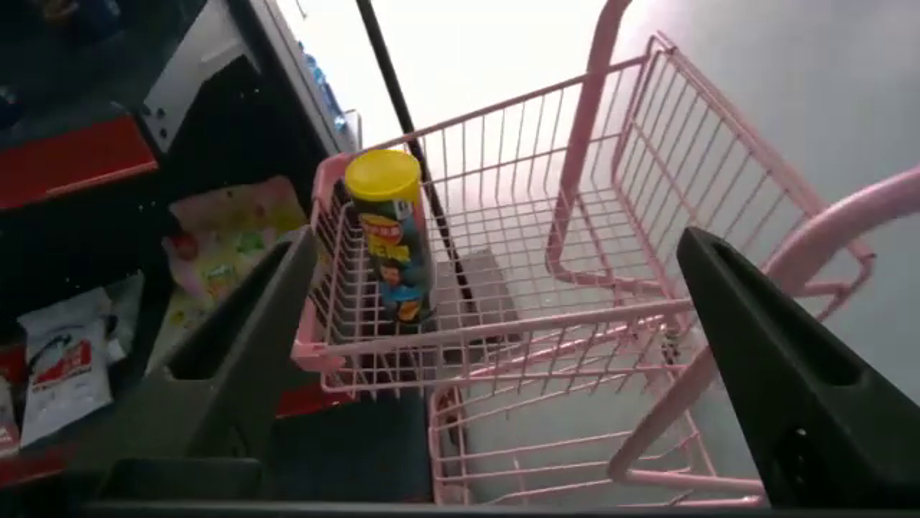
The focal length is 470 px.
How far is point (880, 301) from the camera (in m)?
1.137
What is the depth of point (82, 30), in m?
0.465
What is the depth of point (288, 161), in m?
0.732
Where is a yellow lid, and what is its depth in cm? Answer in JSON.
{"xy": [384, 171], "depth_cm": 42.7}
